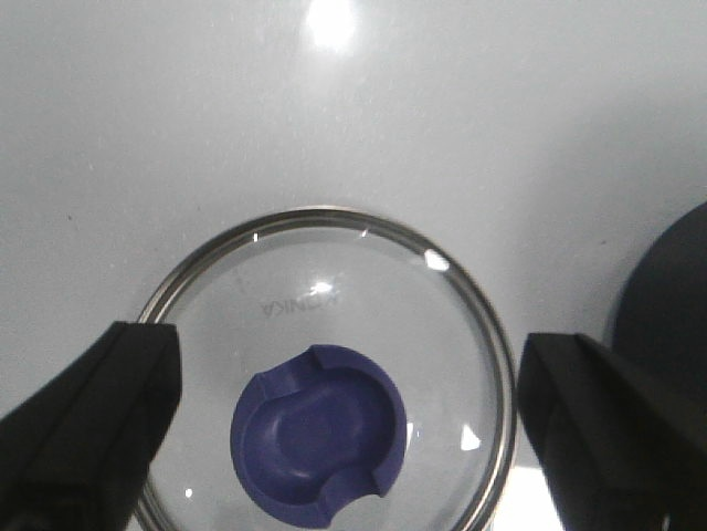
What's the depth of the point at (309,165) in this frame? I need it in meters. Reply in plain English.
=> From the viewpoint of this photo, the point at (309,165) is 0.252 meters away.
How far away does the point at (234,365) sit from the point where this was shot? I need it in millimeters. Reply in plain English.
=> In camera coordinates, the point at (234,365) has a depth of 243 millimeters.
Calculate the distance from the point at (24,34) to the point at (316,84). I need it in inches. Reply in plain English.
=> The point at (24,34) and the point at (316,84) are 5.3 inches apart.
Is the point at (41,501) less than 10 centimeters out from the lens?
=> Yes.
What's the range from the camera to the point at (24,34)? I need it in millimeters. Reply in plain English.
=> The point at (24,34) is at a depth of 251 millimeters.
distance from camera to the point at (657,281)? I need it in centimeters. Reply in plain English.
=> The point at (657,281) lies at roughly 24.5 centimeters from the camera.
